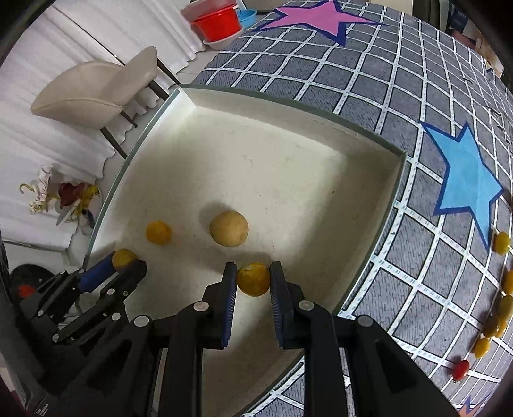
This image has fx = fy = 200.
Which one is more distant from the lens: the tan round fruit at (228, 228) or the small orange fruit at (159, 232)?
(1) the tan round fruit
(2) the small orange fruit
(2) the small orange fruit
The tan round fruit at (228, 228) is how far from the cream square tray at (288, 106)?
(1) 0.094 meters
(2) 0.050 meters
(1) 0.094 meters
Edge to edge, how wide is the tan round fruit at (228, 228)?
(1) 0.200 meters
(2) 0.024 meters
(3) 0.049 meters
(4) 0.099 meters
(2) 0.024 meters
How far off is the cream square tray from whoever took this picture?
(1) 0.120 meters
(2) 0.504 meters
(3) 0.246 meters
(1) 0.120 meters
